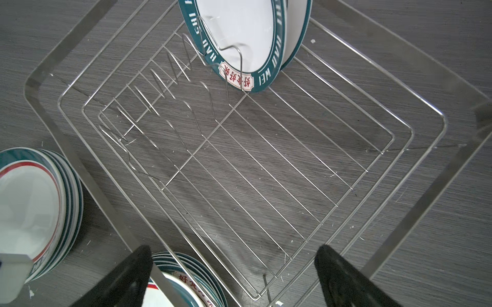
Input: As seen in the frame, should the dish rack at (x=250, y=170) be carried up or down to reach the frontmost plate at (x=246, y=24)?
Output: Up.
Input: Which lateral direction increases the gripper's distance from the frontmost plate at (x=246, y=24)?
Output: Left.
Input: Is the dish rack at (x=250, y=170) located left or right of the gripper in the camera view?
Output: Right.
